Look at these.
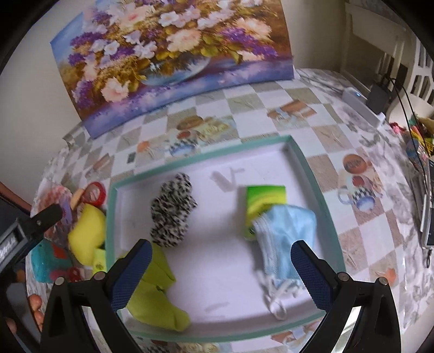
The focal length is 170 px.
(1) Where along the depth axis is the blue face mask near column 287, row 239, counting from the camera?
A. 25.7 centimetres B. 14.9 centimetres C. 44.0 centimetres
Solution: B. 14.9 centimetres
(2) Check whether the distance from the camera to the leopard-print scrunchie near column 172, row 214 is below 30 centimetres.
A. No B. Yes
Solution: B. Yes
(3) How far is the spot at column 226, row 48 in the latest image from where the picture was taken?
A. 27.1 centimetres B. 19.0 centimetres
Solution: A. 27.1 centimetres
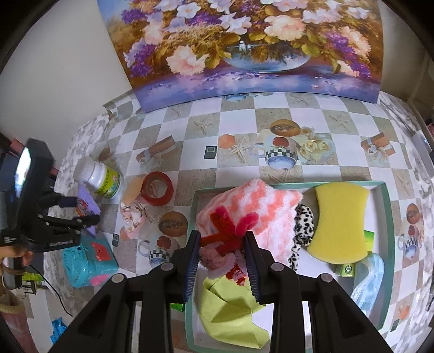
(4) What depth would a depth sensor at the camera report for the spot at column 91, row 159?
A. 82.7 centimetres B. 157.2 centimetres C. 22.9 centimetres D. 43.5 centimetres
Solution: C. 22.9 centimetres
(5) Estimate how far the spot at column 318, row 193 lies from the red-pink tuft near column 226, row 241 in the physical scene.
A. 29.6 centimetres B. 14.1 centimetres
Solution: B. 14.1 centimetres
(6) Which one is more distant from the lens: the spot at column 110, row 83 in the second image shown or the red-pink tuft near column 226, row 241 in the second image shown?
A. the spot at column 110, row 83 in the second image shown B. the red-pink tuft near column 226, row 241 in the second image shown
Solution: A. the spot at column 110, row 83 in the second image shown
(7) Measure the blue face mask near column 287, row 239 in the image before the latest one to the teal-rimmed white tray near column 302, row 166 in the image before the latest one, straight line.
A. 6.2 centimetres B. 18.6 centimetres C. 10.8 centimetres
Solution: C. 10.8 centimetres
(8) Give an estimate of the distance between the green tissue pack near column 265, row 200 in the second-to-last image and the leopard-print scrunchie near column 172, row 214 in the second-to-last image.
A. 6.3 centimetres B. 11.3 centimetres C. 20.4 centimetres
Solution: B. 11.3 centimetres
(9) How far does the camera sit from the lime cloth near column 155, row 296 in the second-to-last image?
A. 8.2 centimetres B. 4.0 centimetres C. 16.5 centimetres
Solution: C. 16.5 centimetres
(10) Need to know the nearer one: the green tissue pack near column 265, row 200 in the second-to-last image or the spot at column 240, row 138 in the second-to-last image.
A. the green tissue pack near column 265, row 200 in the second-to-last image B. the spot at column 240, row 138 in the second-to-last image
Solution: A. the green tissue pack near column 265, row 200 in the second-to-last image
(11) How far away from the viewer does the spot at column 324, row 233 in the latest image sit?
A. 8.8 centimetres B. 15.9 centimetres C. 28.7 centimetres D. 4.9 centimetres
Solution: B. 15.9 centimetres
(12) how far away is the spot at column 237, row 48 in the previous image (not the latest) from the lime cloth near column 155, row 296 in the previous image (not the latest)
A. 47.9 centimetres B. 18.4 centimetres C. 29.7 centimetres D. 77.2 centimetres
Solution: A. 47.9 centimetres
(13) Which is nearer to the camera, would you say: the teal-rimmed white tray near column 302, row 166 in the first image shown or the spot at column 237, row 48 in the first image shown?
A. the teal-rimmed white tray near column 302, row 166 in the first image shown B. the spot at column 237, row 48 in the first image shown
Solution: A. the teal-rimmed white tray near column 302, row 166 in the first image shown
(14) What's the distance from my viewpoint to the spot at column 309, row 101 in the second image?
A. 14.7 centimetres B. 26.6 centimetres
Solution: B. 26.6 centimetres
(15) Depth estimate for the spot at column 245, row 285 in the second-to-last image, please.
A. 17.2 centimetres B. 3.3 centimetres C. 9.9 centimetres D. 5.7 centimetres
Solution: A. 17.2 centimetres
